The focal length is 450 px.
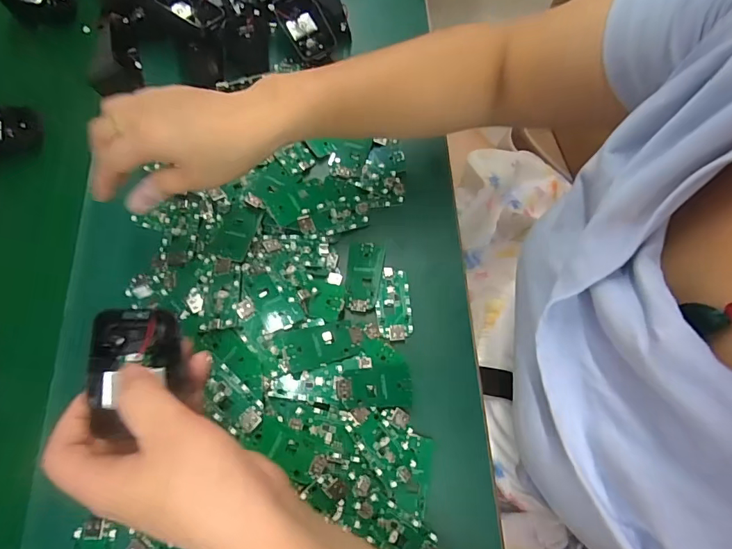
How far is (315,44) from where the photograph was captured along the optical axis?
0.474 meters

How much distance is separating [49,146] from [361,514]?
0.453 metres

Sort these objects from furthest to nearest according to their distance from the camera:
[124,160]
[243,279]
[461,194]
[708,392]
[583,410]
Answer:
[461,194], [243,279], [124,160], [583,410], [708,392]

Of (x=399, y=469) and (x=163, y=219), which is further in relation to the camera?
(x=163, y=219)

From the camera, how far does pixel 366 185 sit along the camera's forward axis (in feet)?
1.381

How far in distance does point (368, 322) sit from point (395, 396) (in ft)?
0.219

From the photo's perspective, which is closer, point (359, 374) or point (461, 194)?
point (359, 374)

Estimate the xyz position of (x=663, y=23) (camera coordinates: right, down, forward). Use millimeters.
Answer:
(159, -135, 239)

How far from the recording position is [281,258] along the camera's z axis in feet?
1.258

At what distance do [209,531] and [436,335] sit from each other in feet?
0.787

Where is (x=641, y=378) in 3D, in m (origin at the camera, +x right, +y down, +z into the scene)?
(0.118, 0.044, 0.191)

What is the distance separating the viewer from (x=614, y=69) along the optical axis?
0.260 m

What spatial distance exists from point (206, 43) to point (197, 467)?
41.8 centimetres

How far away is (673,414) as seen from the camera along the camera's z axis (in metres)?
0.174

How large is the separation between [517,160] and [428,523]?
0.450 meters

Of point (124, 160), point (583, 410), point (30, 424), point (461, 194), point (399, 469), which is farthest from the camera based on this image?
point (461, 194)

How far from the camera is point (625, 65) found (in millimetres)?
254

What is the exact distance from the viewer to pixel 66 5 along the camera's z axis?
0.511 metres

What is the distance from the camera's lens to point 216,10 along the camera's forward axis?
0.460 m

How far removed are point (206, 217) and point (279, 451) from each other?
0.716 ft

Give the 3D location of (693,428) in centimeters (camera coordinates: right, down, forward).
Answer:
(12.2, 5.8, 16.7)

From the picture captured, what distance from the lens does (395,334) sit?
37.4 centimetres
